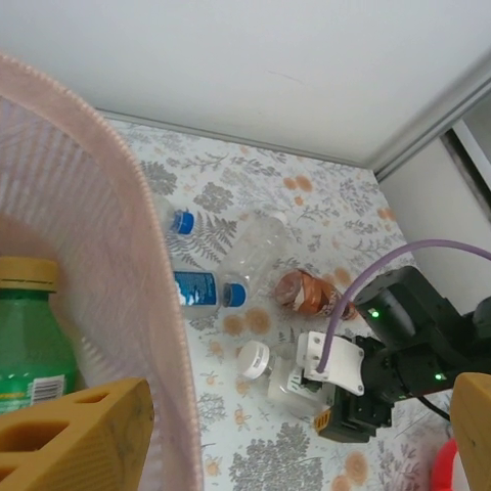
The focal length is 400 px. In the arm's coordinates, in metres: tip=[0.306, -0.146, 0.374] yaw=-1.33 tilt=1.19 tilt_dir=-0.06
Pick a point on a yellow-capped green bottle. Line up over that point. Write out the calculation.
Yellow-capped green bottle: at (16, 343)
Where the gripper would land: (177, 449)
Error right in the image: about -0.063 m
Error up in the image: about 0.058 m
Image right, in the arm's axes = (cos(yaw), sin(yaw)) = (cos(-1.33), sin(-1.33)) = (0.238, -0.971)
Image up, in the arm's axes = (-sin(yaw), cos(yaw)) = (0.971, 0.238)
Move = error right * image right + error up * image up = -0.063 * (0.238, -0.971) + 0.058 * (0.971, 0.238) = (0.041, 0.075) m
Target = tip + move = (0.306, -0.146) + (0.041, 0.075) = (0.347, -0.071) m
Length of the move = sqrt(0.041^2 + 0.075^2) = 0.085 m
Lined up to begin with (within 0.02 m)? 0.085 >= 0.02, so no
